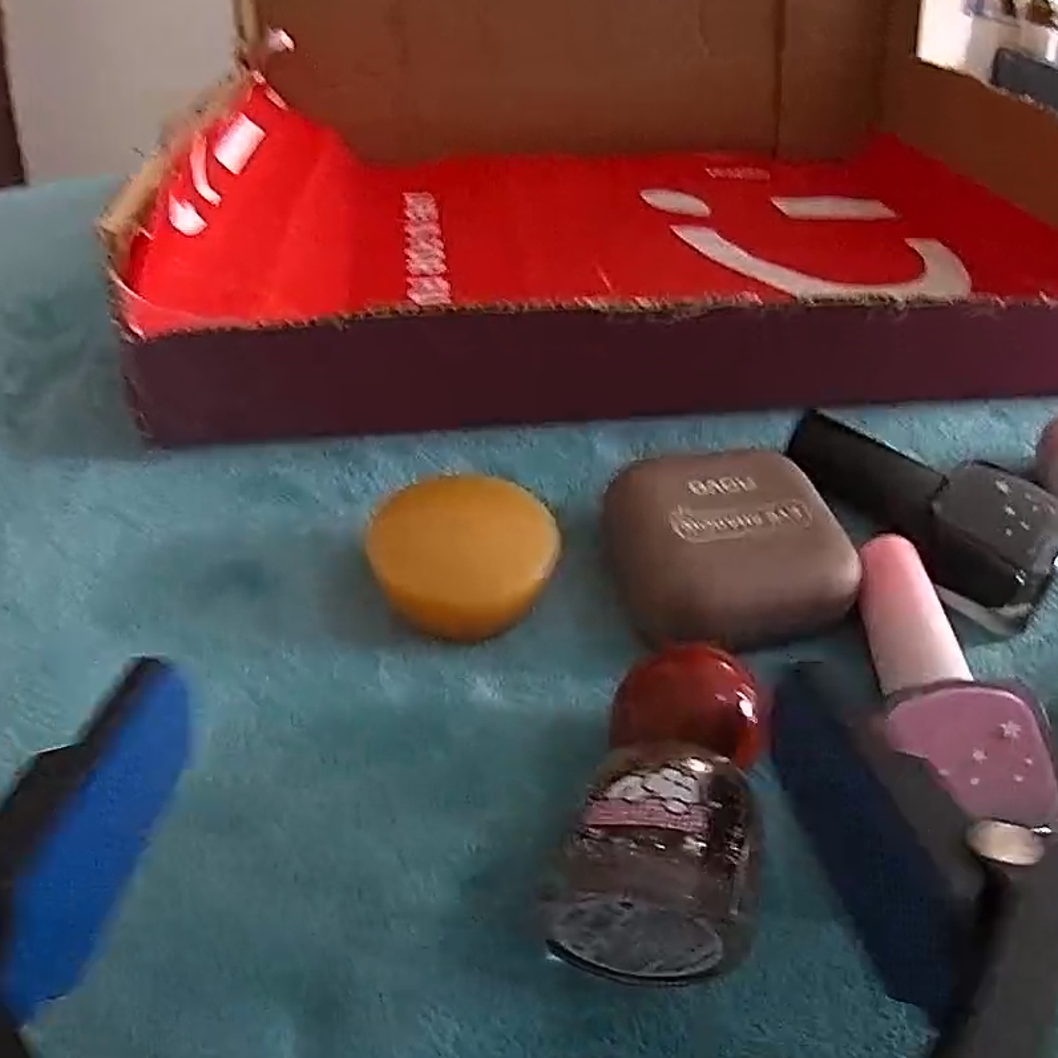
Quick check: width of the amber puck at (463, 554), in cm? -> 3.8 centimeters
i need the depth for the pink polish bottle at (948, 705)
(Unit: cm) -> 11.5 centimeters
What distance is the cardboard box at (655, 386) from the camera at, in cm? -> 20.7 centimeters
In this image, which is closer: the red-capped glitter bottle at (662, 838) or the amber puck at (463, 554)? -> the red-capped glitter bottle
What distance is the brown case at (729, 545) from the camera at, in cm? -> 15.3 centimeters
